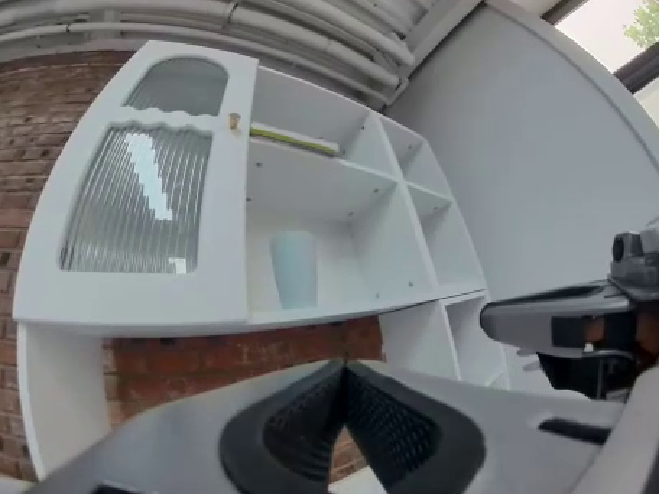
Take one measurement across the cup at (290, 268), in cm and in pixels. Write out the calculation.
True span: about 6.8 cm
Edges: (273, 270), (316, 267)
Span in pixels = sqrt((316 - 273)^2 + (270 - 267)^2) = 43 px
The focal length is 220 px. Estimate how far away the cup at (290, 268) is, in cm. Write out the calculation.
Distance = focal length * true span / span in pixels = 220 * 6.8 / 43 = 34.8 cm
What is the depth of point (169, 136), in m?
0.260
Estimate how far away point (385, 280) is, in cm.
59.5
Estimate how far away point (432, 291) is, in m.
0.471
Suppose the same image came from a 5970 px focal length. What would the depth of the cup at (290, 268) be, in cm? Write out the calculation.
Distance = focal length * true span / span in pixels = 5970 * 6.8 / 43 = 944.1 cm
